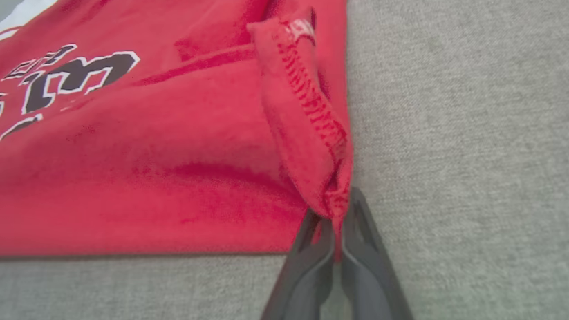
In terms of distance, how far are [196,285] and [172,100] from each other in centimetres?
6.2

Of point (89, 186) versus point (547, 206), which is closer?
point (547, 206)

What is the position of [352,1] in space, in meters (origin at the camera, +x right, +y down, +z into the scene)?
(0.034, -0.079, 0.168)

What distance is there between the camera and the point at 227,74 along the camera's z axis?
0.120 m

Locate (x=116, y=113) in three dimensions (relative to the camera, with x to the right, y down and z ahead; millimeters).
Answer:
(-59, -16, 129)

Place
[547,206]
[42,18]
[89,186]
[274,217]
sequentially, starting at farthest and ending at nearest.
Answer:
[42,18] > [89,186] > [274,217] > [547,206]

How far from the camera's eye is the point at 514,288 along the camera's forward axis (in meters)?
0.075

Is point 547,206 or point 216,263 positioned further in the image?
point 216,263

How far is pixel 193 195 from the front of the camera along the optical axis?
0.399 ft

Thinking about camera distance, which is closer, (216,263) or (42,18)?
(216,263)

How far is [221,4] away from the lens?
7.35 inches

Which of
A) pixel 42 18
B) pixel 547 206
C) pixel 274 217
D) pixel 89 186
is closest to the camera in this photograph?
pixel 547 206

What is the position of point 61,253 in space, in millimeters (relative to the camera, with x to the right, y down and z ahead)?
(-84, 36, 139)

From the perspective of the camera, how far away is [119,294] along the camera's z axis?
0.395 feet

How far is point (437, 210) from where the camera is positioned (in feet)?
0.304

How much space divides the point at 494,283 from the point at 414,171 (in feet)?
0.125

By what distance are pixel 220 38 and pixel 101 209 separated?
96mm

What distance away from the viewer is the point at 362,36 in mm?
147

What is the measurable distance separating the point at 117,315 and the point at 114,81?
12.9cm

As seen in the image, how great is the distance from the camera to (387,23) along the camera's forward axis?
146 millimetres

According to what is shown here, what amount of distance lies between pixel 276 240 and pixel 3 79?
0.276 meters

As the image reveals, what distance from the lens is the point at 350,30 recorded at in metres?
0.153

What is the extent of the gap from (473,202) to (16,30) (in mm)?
382
